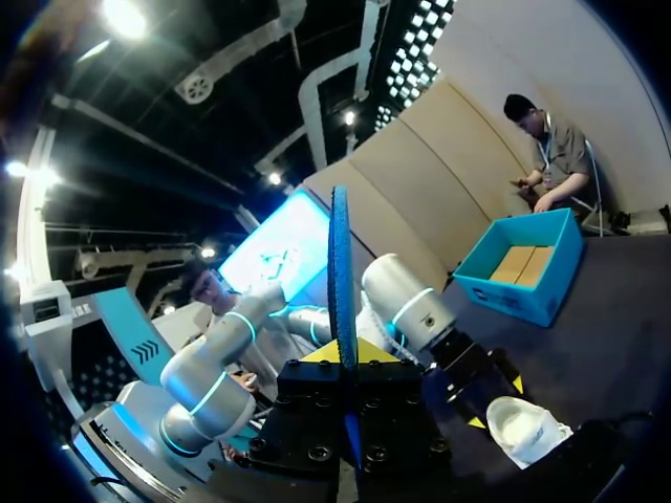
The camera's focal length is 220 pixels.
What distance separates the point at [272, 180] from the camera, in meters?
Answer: about 5.84 m
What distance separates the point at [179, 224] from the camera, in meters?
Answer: about 4.55 m
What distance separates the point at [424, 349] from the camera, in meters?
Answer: about 0.34 m
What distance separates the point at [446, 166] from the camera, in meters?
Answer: about 2.20 m
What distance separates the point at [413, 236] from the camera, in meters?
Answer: about 2.30 m
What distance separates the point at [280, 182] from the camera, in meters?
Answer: about 6.01 m
